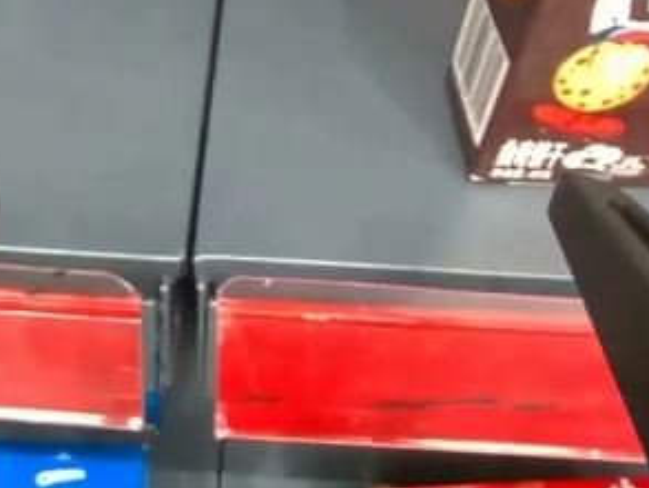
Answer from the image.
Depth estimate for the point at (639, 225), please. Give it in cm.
That's 11.1 centimetres.
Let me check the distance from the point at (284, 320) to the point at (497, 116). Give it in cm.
7.2 centimetres or so.
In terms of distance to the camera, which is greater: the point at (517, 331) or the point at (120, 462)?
The point at (120, 462) is further.
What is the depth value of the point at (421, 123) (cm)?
I'd estimate 21.4 centimetres.
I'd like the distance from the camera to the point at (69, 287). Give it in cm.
Its depth is about 17.0 centimetres.
